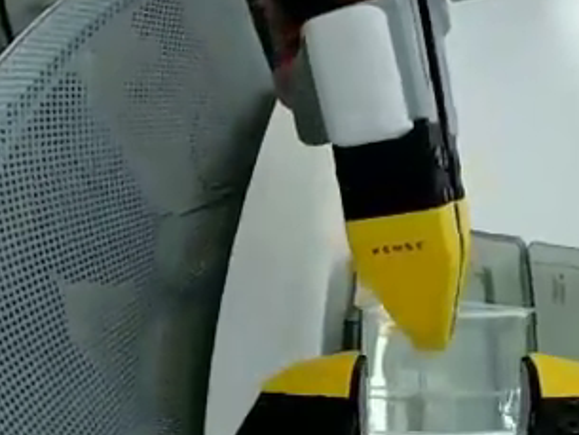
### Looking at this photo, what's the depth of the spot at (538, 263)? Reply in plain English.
24.5 centimetres or so.

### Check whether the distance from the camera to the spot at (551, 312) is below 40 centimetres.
yes

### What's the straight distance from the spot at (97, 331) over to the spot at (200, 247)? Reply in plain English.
Around 10.6 centimetres.

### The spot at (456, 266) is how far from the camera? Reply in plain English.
I'd estimate 9.4 centimetres.

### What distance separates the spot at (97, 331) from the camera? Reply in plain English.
Roughly 22.1 centimetres.

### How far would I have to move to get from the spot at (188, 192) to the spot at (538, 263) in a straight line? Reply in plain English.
About 26.0 centimetres, straight-line.

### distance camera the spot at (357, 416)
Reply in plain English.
That's 8.0 centimetres.

